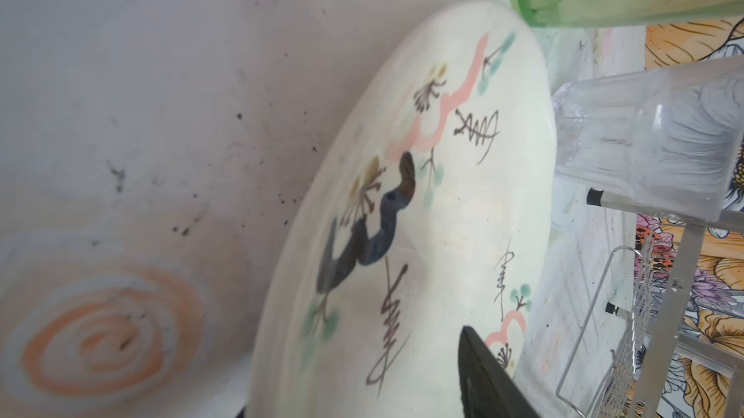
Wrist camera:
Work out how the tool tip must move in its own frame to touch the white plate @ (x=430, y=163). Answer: Right: 0.7 inches, then up: 1.8 inches, then forward: 1.5 inches.
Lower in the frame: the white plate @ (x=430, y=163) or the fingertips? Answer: The fingertips.
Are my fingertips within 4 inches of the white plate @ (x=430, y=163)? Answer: Yes.
